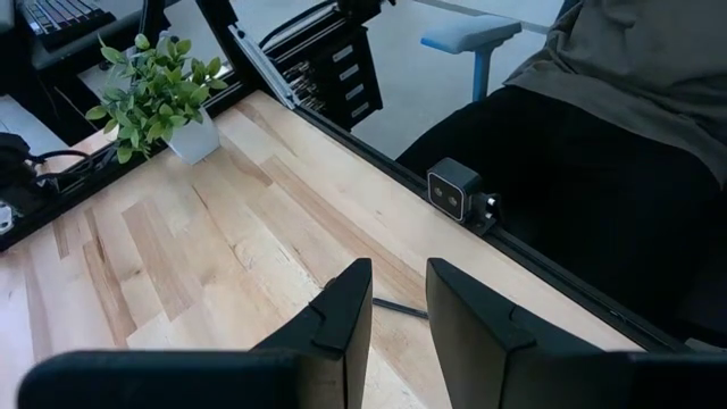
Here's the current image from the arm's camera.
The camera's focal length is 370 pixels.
required lateral move for the green plant: left
EE-frame vertical error the green plant: up: 0.7 inches
depth of the green plant: 17.1 inches
